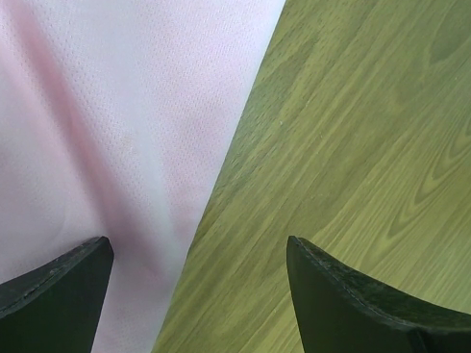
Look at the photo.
Is the pink cloth at [73, 96] at a distance of less than 17 cm from the tips of the gripper fingers? Answer in JSON. Answer: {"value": true}
